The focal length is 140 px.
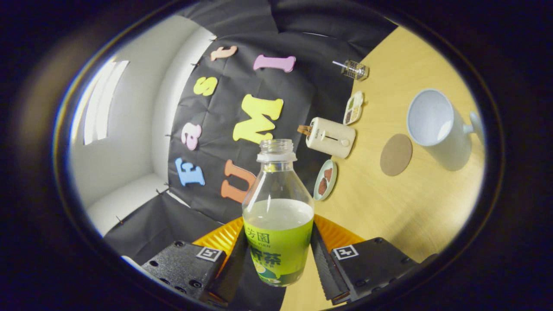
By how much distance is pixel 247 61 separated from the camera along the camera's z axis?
29.64 inches

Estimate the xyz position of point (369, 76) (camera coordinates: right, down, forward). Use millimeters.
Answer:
(398, -421, 410)

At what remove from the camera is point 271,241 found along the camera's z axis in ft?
0.285

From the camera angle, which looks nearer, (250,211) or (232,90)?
(250,211)

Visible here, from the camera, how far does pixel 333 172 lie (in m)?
0.525

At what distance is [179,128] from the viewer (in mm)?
1003

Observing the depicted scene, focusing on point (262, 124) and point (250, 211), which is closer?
point (250, 211)

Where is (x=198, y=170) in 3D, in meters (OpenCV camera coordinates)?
(-0.663, 0.115, 0.985)

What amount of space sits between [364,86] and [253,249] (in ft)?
2.393

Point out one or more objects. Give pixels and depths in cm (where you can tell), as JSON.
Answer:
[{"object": "round coaster", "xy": [396, 154], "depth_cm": 23.5}, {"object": "wooden table", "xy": [414, 203]}, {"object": "empty white cup", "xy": [436, 123]}, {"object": "small dish", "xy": [325, 179]}, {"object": "black cloth wall", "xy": [226, 121], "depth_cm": 87.4}, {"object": "glass holder", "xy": [355, 69]}]

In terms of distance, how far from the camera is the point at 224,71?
2.663 ft

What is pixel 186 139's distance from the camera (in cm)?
99.4

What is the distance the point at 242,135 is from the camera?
0.864 meters

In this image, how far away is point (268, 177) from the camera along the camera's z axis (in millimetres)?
106

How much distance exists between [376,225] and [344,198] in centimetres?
20.7

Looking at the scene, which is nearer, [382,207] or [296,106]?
[382,207]

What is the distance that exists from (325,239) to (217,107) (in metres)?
1.053

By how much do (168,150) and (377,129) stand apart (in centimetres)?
165.3
